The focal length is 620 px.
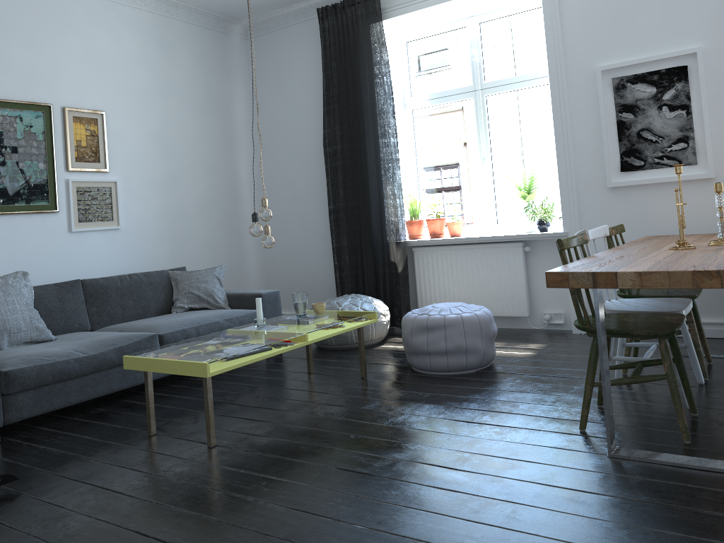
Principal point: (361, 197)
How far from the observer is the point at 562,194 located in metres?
4.73

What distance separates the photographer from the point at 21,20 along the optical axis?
4.58m

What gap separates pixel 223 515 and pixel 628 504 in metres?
1.33

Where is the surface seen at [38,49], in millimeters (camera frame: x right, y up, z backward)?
(-2426, 1111, -4670)

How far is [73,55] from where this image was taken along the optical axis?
490 centimetres

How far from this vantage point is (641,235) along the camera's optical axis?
4444 mm

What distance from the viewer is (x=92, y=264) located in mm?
4876

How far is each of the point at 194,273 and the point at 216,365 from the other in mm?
2181

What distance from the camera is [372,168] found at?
5.53m

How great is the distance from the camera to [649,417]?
9.06ft

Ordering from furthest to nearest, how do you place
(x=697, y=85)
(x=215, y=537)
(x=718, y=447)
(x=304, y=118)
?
(x=304, y=118) > (x=697, y=85) > (x=718, y=447) > (x=215, y=537)

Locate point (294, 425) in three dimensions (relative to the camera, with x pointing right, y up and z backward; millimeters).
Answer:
(-330, -1116, -3047)

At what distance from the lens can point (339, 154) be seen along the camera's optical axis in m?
5.72

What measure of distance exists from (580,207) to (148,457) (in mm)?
3397

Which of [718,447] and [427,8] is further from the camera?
[427,8]

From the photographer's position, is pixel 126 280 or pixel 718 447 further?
pixel 126 280

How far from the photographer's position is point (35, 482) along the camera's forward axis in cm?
257

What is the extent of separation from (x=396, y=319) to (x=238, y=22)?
3.37m

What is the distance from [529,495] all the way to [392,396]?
1.37 m

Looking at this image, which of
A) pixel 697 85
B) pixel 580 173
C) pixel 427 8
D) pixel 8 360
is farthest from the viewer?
pixel 427 8

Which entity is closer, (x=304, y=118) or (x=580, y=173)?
(x=580, y=173)

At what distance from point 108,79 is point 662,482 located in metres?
4.76

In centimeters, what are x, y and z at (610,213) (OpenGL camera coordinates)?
(182, -12, -456)
